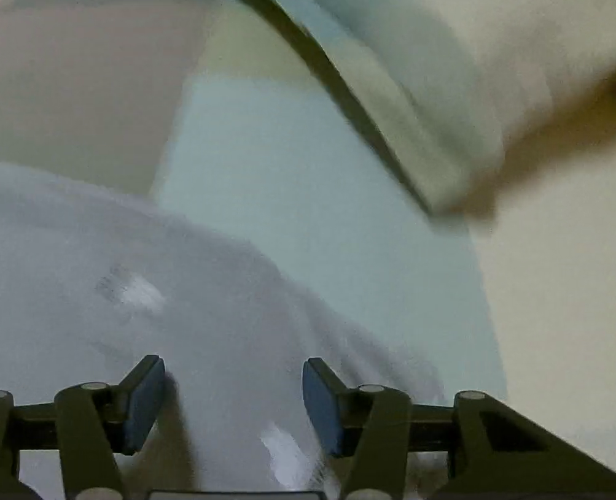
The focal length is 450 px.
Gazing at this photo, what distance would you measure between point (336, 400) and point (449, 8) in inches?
8.72

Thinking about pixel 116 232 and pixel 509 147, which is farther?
pixel 509 147

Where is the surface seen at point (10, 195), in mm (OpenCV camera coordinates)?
(-156, -30, 204)

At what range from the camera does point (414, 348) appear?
7.64 inches

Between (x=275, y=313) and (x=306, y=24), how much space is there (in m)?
0.205

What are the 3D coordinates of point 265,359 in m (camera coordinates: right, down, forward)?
(-0.016, 0.044, 0.179)

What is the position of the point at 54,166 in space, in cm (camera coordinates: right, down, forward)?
(-13.8, -4.7, 22.1)

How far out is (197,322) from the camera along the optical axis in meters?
0.183

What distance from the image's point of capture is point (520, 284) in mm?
228

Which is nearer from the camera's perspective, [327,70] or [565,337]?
[565,337]

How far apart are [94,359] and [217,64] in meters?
0.227

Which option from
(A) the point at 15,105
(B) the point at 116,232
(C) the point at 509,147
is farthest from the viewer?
(C) the point at 509,147

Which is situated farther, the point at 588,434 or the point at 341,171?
the point at 341,171

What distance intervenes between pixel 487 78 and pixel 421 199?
7.8 centimetres

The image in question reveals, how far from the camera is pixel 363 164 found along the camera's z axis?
0.864 ft

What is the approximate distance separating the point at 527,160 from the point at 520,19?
108 millimetres

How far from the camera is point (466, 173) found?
23.0 centimetres

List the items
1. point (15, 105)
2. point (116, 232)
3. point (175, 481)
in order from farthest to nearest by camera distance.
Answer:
point (15, 105) > point (116, 232) > point (175, 481)

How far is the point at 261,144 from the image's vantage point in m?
0.257

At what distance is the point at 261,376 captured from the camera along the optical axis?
174 mm

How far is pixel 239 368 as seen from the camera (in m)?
0.174

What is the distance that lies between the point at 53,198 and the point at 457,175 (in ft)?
0.693

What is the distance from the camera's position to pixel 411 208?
24.8 centimetres
